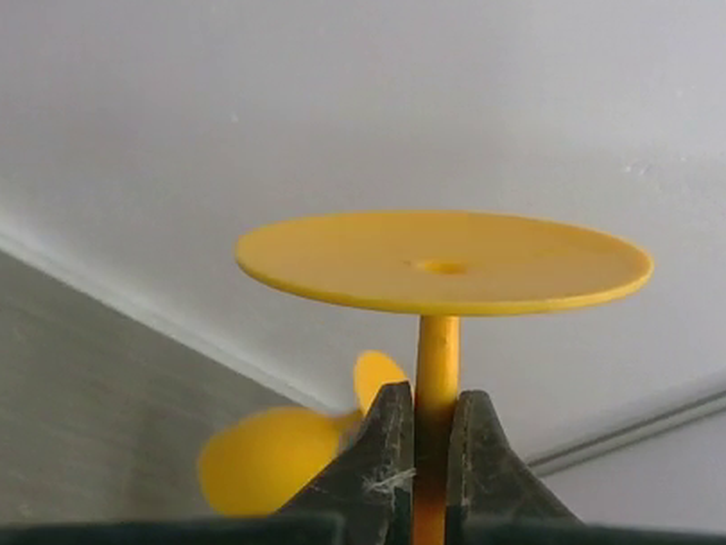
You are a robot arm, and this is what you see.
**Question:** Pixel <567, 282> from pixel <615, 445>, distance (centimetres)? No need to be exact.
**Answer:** 95 cm

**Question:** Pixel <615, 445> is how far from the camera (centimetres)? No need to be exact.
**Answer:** 96 cm

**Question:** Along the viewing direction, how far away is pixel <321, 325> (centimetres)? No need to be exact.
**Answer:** 77 cm

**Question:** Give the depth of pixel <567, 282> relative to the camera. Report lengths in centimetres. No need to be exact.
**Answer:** 11 cm

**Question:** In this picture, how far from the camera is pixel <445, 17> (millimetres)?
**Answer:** 507 mm

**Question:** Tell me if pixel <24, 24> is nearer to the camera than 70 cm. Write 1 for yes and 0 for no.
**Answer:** 1

